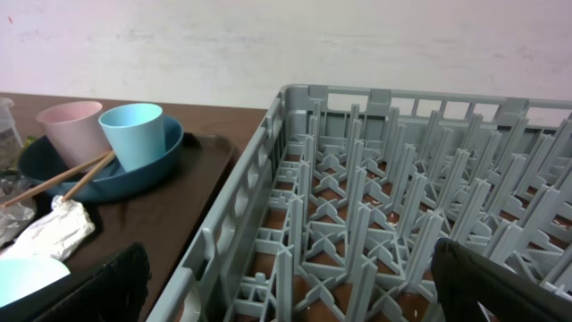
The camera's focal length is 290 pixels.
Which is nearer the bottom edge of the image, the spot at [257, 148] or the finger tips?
The finger tips.
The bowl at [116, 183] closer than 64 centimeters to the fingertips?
Yes.
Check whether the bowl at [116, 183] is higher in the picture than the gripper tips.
Yes.
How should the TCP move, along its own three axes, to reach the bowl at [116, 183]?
19.7 centimeters left / 9.4 centimeters down / 22.2 centimeters forward.
